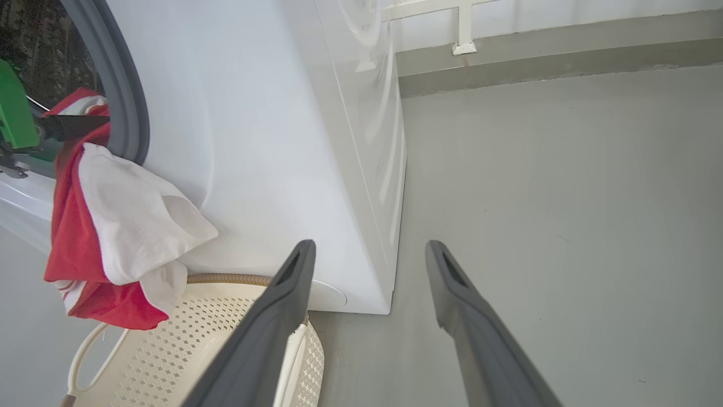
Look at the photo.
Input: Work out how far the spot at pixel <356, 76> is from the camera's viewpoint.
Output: around 25.5 cm
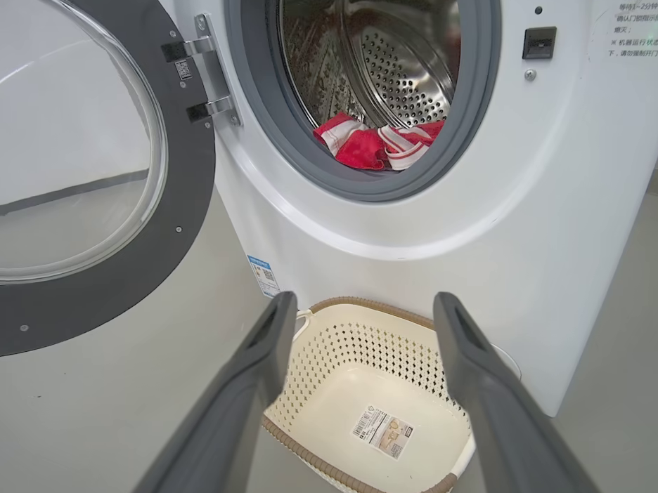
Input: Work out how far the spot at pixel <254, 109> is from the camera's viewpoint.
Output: around 48.6 cm
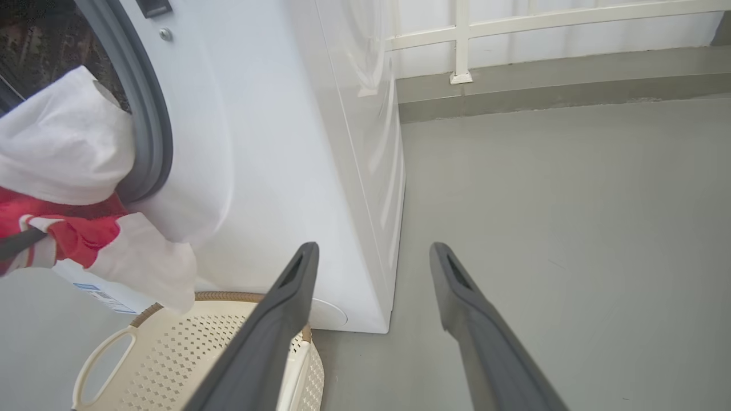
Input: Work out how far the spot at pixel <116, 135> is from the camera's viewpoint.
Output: around 24.1 cm
